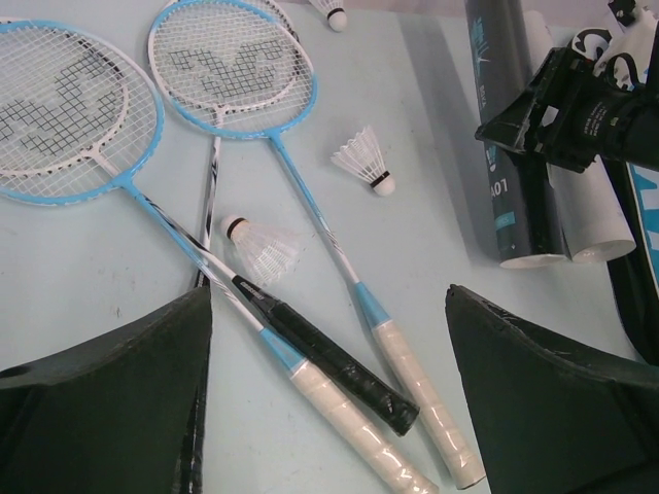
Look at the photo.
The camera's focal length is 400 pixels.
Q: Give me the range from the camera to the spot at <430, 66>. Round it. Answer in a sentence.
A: Measured from the camera, the spot at <430, 66> is 24 inches away.
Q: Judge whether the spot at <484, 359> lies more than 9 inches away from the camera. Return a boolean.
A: false
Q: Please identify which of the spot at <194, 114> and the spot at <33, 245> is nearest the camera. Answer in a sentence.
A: Of the two, the spot at <194, 114> and the spot at <33, 245>, the one nearest the camera is the spot at <33, 245>.
